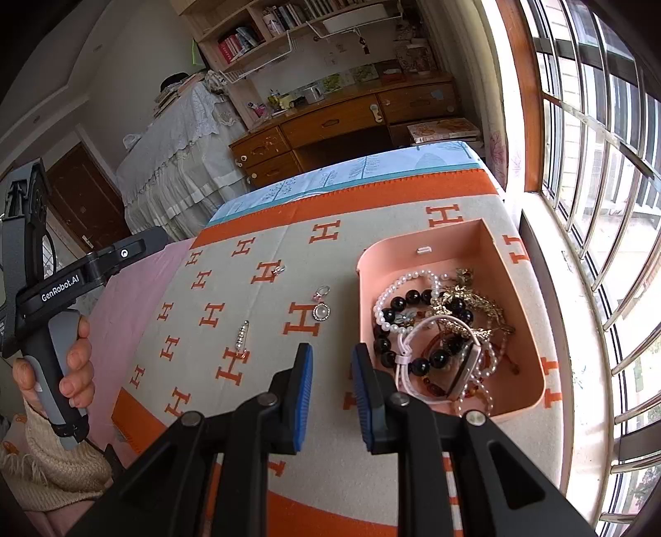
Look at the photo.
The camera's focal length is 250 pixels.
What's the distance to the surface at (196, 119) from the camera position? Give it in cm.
Approximately 110.3 cm
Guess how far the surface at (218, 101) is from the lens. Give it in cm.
Approximately 112.1 cm
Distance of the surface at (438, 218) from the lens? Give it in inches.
Approximately 11.8 in
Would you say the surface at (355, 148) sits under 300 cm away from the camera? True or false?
True
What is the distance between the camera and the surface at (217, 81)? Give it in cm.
Approximately 99.2 cm
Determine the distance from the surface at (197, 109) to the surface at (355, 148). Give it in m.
Approximately 0.983 m
